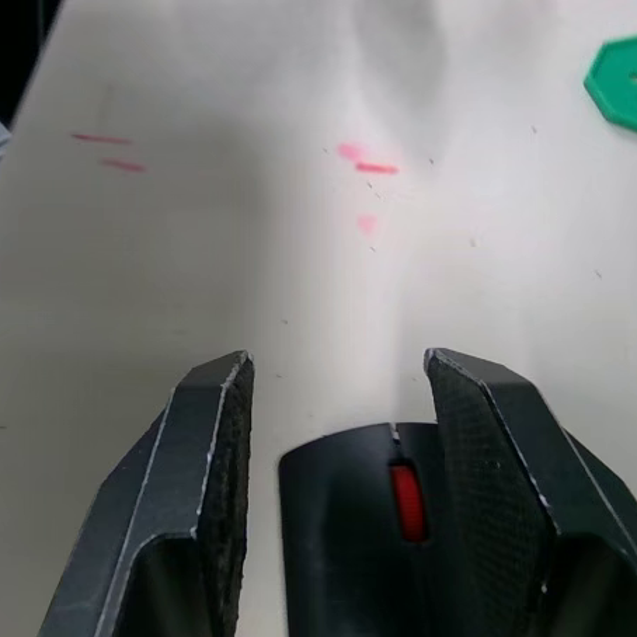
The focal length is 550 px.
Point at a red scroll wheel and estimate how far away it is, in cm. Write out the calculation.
Position in the image: (403, 500)
Endpoints: (402, 464), (416, 542)
Size in the image = √((416 − 402)² + (542 − 464)²) = 79 px
Actual size ≈ 1.7 cm
Distance from the camera = focal length × actual size ÷ size in the image = 550 × 1.7 ÷ 79 = 11.8 cm
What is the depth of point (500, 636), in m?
0.070
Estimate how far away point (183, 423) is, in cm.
7.0
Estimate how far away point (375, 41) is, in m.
0.217
